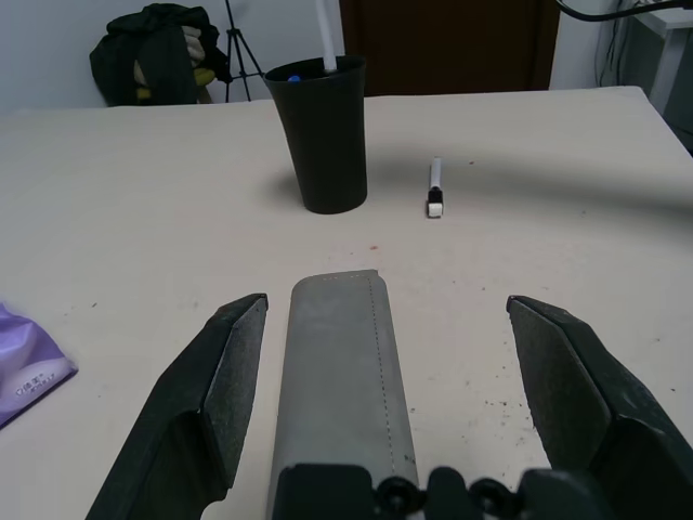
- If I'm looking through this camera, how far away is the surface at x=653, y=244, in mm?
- 282 mm
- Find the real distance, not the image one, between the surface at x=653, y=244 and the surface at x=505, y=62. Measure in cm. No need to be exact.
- 165 cm
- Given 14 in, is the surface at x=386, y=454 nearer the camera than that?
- Yes
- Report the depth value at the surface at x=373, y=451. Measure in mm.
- 164 mm
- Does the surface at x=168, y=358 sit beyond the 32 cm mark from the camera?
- No
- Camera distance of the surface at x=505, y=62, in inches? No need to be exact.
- 66 in
